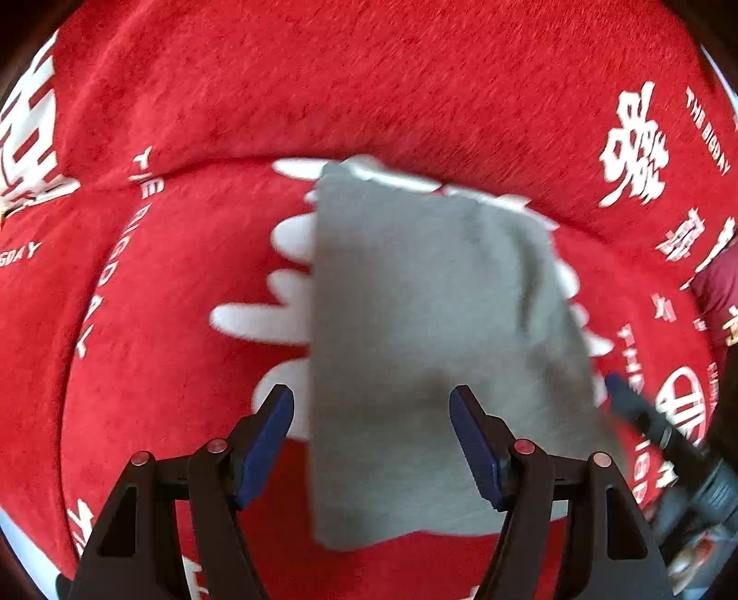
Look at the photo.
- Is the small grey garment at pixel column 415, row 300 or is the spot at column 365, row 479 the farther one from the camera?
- The small grey garment at pixel column 415, row 300.
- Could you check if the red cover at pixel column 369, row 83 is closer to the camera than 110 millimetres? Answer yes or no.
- No.
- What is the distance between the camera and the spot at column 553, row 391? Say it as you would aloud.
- One hundred eighty-six millimetres.
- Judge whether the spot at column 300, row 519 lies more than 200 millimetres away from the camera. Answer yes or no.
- No.
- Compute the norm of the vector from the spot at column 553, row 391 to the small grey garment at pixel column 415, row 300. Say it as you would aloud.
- One hundred thirty-four millimetres.
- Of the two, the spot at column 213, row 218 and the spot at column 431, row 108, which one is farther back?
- The spot at column 213, row 218.
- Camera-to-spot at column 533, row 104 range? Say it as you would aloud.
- One hundred seventy-two millimetres.
